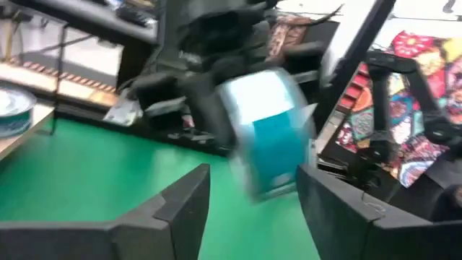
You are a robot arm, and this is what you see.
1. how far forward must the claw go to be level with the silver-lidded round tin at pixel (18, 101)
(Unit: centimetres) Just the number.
19.8
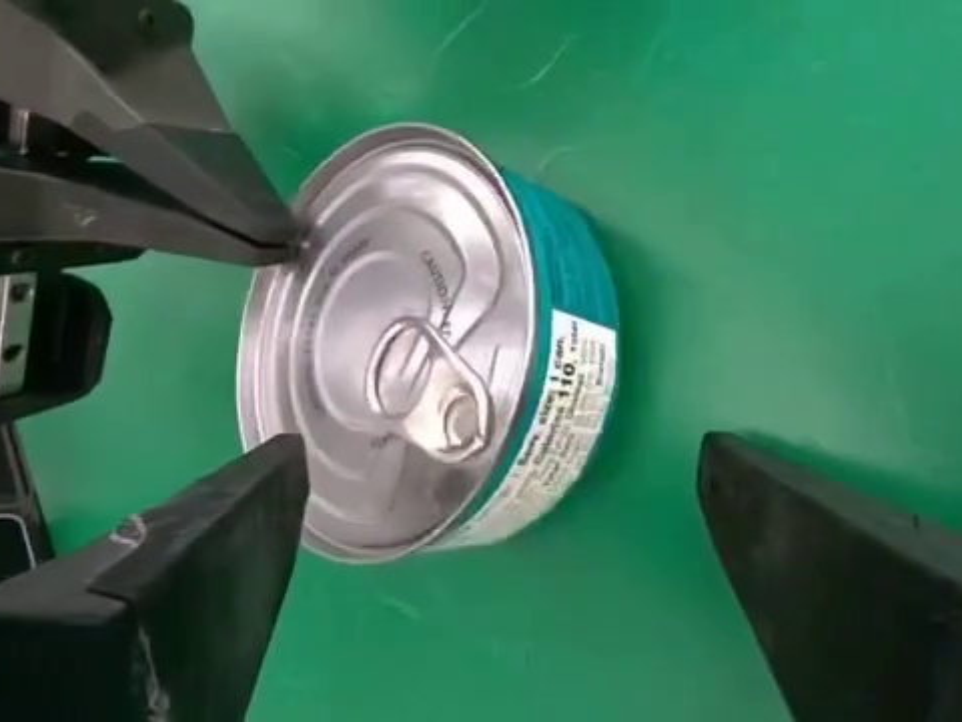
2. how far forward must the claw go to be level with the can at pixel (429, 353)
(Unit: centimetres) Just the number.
1.7
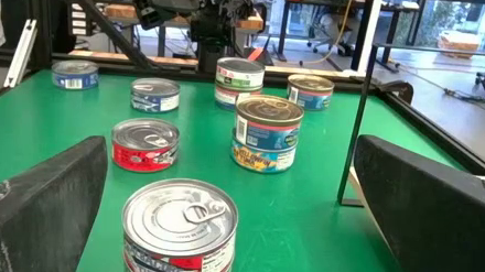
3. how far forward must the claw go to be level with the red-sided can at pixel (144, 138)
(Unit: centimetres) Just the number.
30.0
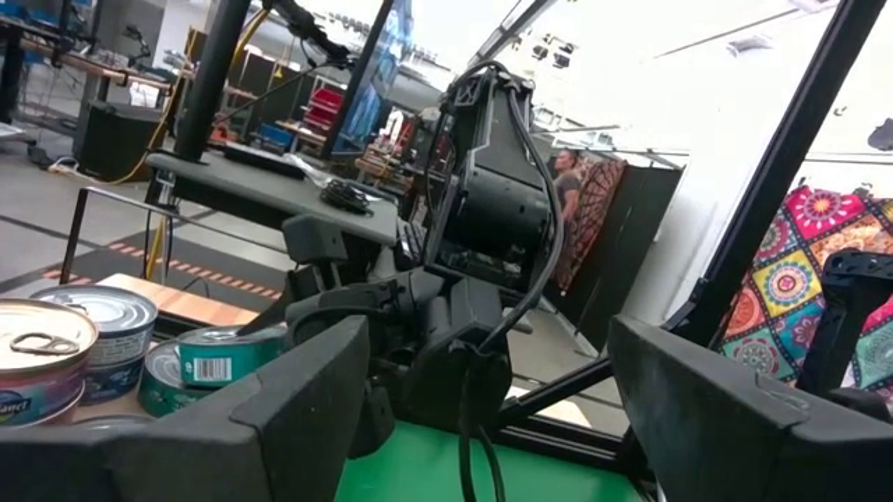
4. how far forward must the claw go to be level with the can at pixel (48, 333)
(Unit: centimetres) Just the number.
14.9
